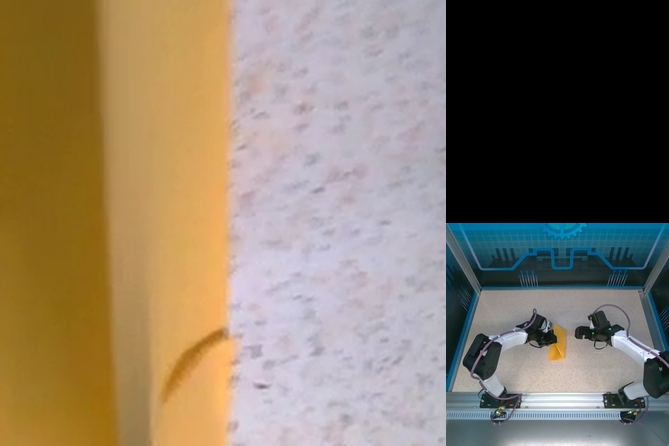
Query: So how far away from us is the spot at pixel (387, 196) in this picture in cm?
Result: Around 22.1 centimeters
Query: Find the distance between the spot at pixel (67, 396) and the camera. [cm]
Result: Around 15.2 centimeters
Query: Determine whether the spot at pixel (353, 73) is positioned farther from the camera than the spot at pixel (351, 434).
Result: Nope
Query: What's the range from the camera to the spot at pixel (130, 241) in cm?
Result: Around 15.7 centimeters
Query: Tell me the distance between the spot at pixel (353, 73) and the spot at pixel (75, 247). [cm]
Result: Around 8.7 centimeters
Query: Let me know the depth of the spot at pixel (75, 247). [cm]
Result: Around 14.7 centimeters
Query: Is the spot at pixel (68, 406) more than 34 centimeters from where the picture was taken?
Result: Nope
